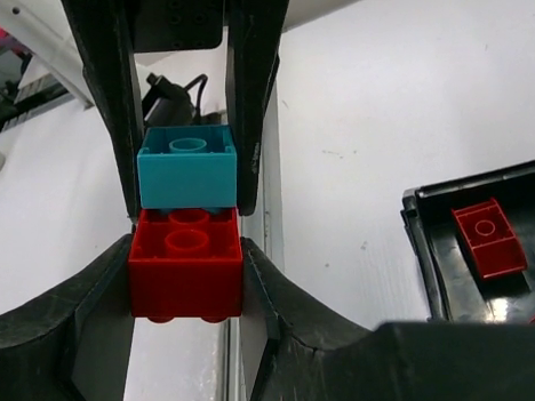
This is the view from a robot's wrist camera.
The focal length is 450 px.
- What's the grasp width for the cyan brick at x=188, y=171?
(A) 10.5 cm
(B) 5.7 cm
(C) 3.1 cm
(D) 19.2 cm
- (C) 3.1 cm
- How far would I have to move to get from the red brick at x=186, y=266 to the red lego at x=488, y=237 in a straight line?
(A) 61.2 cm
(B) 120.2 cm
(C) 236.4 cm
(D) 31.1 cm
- (D) 31.1 cm
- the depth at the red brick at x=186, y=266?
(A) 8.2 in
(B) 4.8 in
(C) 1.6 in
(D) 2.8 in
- (B) 4.8 in
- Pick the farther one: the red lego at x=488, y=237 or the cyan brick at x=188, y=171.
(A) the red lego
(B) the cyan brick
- (A) the red lego
